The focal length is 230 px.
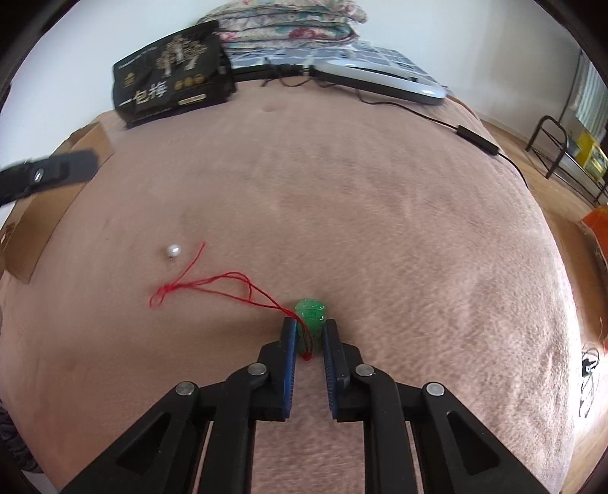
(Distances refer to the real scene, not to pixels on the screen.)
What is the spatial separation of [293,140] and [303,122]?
0.04m

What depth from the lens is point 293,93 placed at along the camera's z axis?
29.3cm

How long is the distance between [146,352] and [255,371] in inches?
3.48

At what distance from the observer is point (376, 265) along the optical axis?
138 mm

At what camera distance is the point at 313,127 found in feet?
0.74

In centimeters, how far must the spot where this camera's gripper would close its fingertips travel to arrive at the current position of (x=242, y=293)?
4.2

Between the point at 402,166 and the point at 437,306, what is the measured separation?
13.2 cm

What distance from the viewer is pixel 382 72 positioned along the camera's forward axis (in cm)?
37.2

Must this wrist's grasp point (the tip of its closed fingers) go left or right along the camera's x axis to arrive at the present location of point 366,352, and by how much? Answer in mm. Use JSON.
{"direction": "right", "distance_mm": 30}

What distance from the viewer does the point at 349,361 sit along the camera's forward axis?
0.09 m

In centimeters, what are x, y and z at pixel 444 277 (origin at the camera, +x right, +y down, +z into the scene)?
(9.0, 0.9, 13.3)

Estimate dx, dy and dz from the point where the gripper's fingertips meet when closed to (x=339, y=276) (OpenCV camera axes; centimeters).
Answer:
(1.9, -2.9, 0.6)

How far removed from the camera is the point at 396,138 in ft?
0.70

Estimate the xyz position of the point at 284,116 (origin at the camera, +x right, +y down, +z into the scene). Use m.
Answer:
(-0.026, -0.179, 0.243)

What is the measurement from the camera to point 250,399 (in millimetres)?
64

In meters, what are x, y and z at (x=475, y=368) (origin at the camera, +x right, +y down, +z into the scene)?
(0.102, 0.063, 0.103)

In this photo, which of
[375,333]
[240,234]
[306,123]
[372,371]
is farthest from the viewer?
[306,123]

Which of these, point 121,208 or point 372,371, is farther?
point 121,208

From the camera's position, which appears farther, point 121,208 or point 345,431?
point 121,208

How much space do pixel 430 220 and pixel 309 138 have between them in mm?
140

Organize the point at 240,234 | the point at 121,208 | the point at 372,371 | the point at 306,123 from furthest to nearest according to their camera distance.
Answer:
the point at 306,123
the point at 121,208
the point at 240,234
the point at 372,371

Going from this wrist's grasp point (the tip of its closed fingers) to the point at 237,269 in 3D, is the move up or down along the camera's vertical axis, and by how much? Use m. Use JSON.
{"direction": "up", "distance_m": 0.033}

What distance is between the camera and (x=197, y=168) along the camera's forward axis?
0.638 ft

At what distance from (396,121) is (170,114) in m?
0.36

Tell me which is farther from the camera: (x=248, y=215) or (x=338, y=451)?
(x=248, y=215)

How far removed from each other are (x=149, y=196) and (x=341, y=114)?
9.32 inches

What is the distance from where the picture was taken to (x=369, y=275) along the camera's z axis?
5.33 inches
